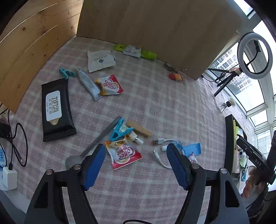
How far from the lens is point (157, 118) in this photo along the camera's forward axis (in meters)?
0.265

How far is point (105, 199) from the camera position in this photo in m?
0.162

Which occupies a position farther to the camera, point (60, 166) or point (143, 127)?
point (143, 127)

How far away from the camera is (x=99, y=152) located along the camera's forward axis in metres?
0.095

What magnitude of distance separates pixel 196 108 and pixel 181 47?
0.231 metres

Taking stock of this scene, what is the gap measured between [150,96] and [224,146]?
415 millimetres

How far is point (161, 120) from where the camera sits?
266 millimetres

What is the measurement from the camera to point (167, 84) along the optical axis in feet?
1.057

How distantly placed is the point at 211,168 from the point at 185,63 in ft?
1.344

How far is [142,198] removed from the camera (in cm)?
18.4

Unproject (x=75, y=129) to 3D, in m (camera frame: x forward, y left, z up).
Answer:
(0.186, 0.122, -0.025)

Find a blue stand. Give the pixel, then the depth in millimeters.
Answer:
(191, 149), 266 millimeters

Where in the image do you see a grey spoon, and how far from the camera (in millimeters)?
(96, 140), 197 millimeters

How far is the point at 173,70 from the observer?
1.129 ft

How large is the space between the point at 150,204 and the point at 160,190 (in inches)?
1.67

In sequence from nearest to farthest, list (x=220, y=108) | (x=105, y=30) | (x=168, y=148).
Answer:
1. (x=168, y=148)
2. (x=105, y=30)
3. (x=220, y=108)

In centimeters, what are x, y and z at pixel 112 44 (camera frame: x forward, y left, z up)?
(31.4, 8.8, 26.5)

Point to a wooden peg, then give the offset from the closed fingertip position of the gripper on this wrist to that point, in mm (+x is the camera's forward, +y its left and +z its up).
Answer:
(138,130), offset (95, -6, 5)

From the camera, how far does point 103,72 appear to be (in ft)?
0.854

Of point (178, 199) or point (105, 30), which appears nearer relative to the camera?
point (178, 199)
